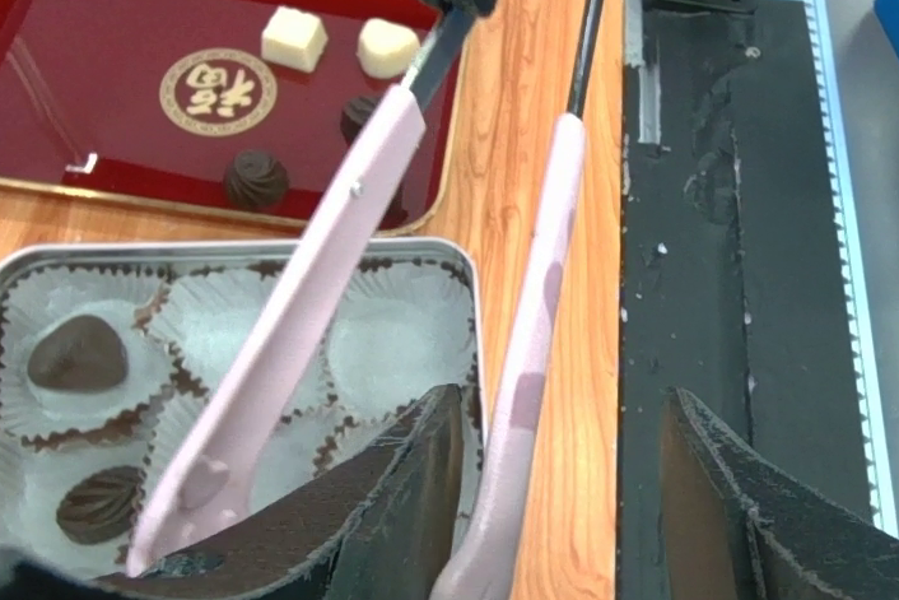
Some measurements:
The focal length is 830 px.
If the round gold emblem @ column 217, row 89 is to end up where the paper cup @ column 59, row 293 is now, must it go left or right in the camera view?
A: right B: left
B
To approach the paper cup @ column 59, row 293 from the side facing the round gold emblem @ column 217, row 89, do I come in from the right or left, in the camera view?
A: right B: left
A
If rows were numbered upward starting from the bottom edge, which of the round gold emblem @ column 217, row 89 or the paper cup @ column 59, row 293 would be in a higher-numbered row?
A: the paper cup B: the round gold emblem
B
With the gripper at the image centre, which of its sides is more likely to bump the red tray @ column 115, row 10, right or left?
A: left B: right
A
